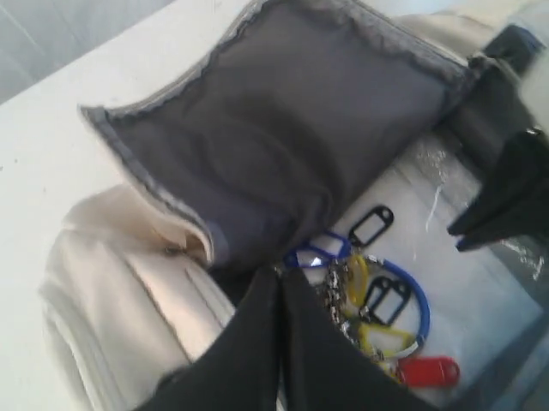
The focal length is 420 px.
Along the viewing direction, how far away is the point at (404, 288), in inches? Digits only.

14.4

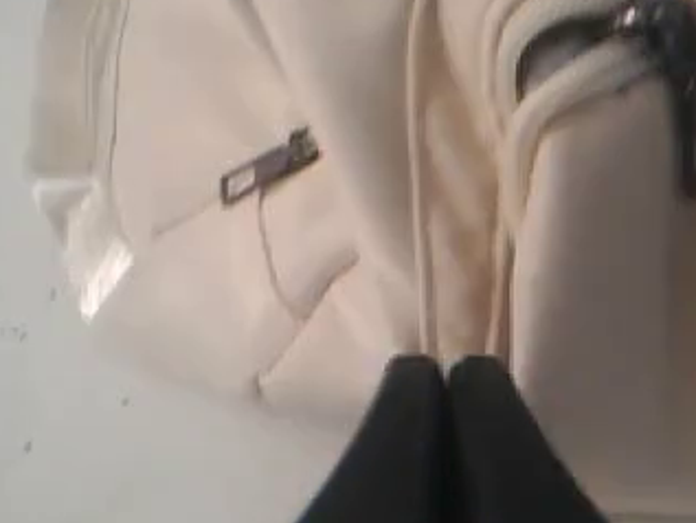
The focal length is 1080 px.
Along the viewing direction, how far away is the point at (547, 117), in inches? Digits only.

6.3

